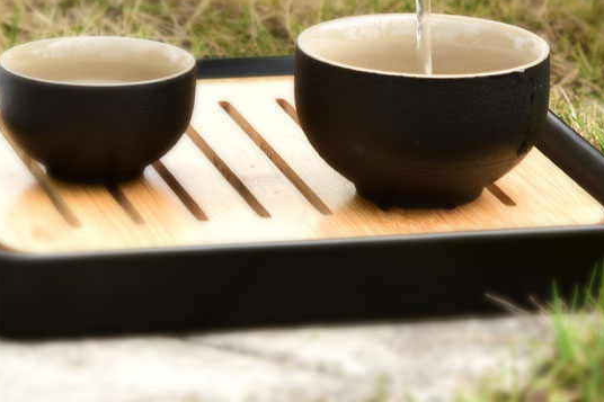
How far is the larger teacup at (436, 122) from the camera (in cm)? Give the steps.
Edge pixels: (295, 107), (547, 107)
Real size ≈ 9.6 cm
Size in pixels = 547 - 295 = 252 px
Focal length ≈ 4890 px
Distance from the camera = focal length × real size / size in pixels = 4890 × 9.6 / 252 = 186.3 cm
